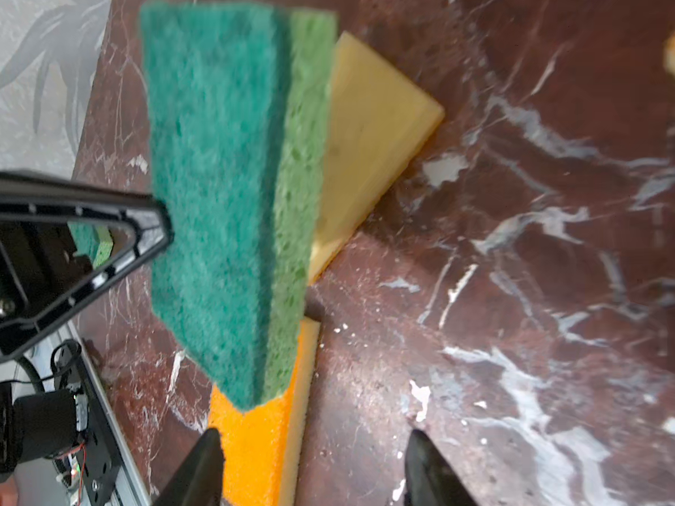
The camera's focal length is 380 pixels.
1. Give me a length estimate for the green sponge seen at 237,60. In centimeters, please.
Around 11 cm.
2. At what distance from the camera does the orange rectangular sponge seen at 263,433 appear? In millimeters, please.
Around 223 mm.
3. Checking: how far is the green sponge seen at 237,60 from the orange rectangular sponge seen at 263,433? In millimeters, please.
Around 196 mm.
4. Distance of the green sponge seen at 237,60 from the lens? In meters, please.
Around 0.10 m.
